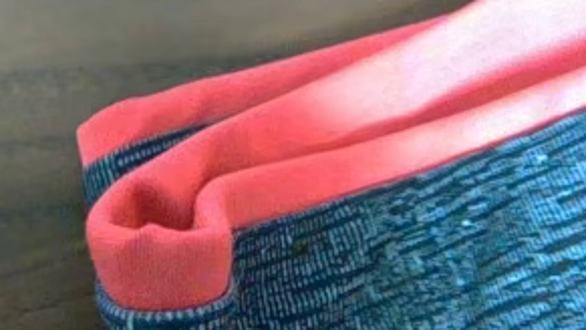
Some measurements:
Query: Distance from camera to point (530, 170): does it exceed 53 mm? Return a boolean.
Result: true
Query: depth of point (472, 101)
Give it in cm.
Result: 13.2 cm
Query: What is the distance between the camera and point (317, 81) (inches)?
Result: 5.0 in
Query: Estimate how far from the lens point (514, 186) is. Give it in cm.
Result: 12.2 cm
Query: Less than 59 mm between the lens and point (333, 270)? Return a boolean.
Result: false
